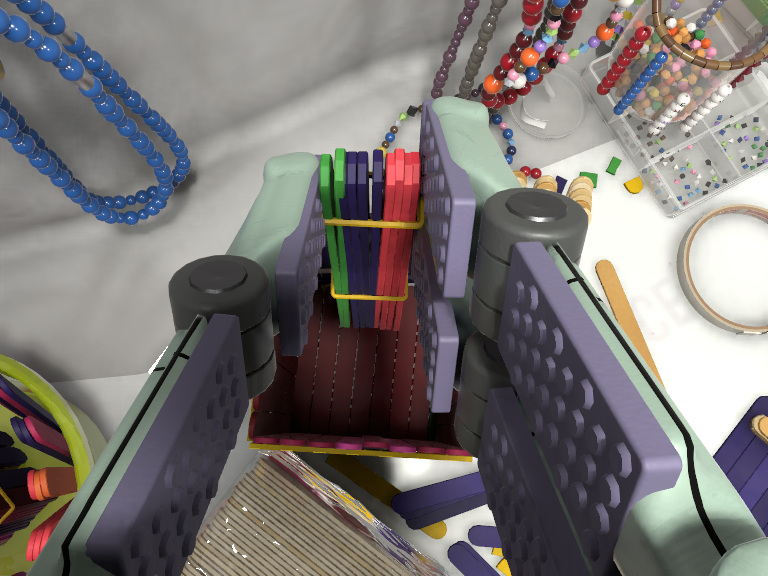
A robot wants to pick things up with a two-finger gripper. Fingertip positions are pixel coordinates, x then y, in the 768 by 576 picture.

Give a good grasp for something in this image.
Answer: [[509, 144], [532, 100]]

